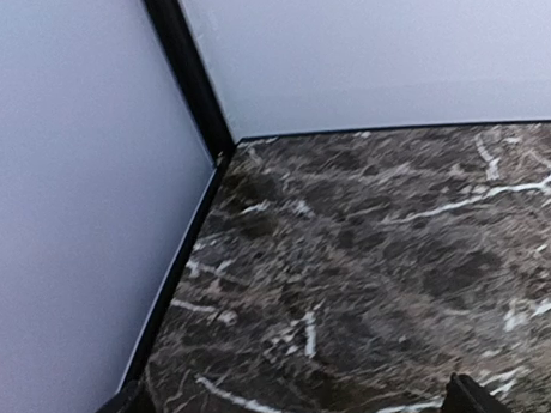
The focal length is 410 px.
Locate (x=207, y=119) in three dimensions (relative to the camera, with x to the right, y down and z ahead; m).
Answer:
(-0.086, -0.110, 0.510)

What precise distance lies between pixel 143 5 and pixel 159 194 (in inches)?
8.49

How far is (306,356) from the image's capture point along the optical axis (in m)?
0.286

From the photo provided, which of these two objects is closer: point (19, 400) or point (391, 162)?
point (19, 400)

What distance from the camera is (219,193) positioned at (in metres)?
0.449

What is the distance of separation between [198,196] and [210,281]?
0.554ft

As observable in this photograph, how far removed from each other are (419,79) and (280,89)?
16.5cm

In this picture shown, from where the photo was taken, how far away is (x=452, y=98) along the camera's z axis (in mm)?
431

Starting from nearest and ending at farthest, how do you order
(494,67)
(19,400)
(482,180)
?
1. (19,400)
2. (482,180)
3. (494,67)

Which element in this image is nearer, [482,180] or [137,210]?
[482,180]

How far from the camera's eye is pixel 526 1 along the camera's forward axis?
1.075ft

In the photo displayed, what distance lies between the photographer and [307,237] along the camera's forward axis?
368 millimetres

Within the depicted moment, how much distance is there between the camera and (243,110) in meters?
0.518

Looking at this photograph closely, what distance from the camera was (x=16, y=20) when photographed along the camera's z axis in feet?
0.827

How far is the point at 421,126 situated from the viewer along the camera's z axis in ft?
1.534

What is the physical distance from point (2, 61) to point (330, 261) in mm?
307

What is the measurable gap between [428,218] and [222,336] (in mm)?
201

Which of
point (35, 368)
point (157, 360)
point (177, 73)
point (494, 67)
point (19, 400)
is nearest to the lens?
point (19, 400)

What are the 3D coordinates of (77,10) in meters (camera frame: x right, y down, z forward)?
(-0.182, -0.176, 0.315)

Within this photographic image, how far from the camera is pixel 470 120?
17.37 inches

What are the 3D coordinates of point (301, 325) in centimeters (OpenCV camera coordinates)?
(1.9, 9.1, 30.6)

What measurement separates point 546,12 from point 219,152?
434 mm

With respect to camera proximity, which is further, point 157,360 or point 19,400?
point 157,360
